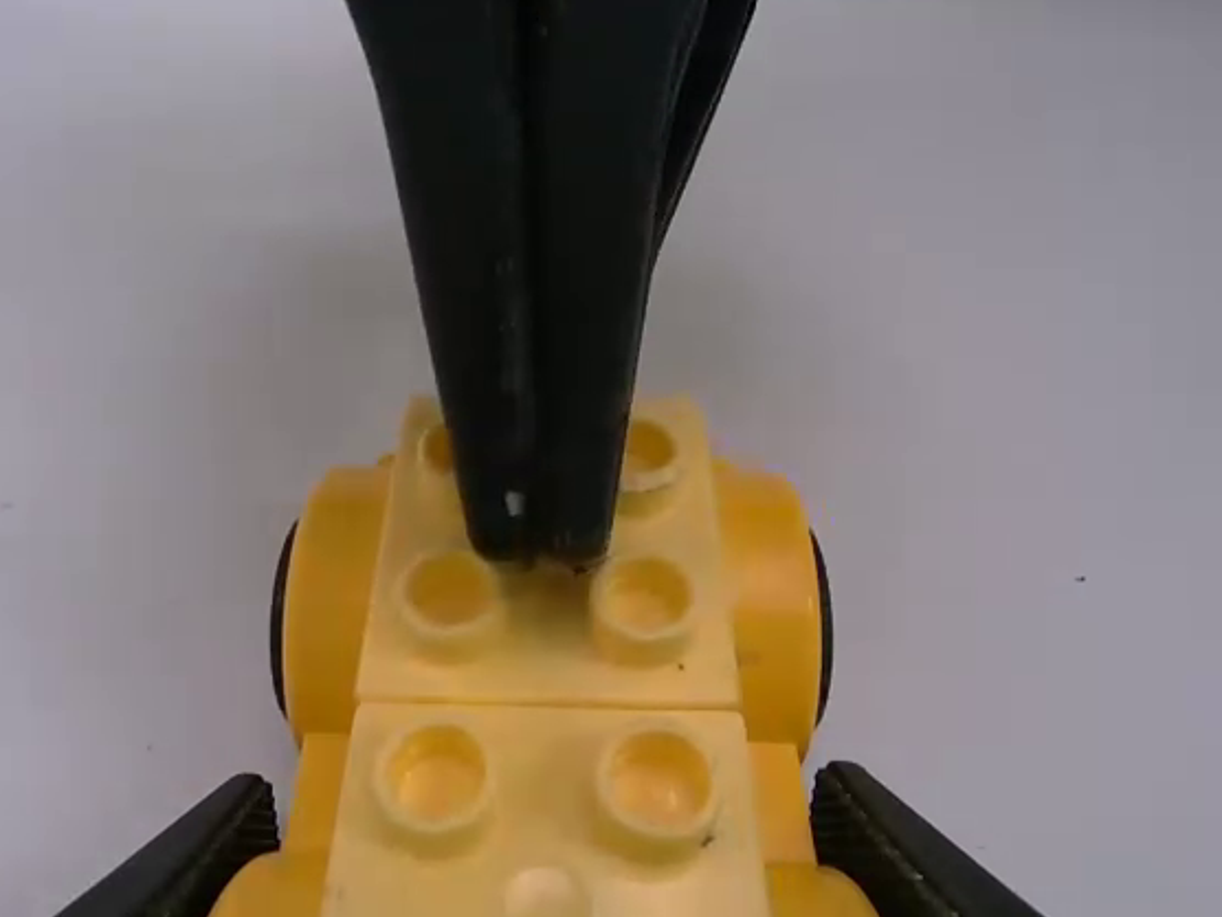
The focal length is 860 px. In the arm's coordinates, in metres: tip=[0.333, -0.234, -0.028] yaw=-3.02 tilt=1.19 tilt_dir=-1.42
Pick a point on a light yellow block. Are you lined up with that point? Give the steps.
Light yellow block: pixel (541, 863)
Spot straight below the gripper: (541, 819)
Offset right in the picture ≈ 0.001 m
Offset up in the picture ≈ -0.016 m
Picture right, in the arm's axes = (cos(yaw), sin(yaw)) = (cos(-3.02), sin(-3.02)) = (-0.993, -0.121)
Picture up, in the arm's axes = (-sin(yaw), cos(yaw)) = (0.121, -0.993)
Move = offset right × picture right + offset up × picture up = 0.001 × (-0.993, -0.121) + (-0.016) × (0.121, -0.993) = (-0.003, 0.016) m
Target = tip + move = (0.333, -0.234) + (-0.003, 0.016) = (0.330, -0.218) m
Length of the move = √((-0.003)² + 0.016²) = 0.016 m
Lined up (within 0.02 m)? 0.016 < 0.02, so yes
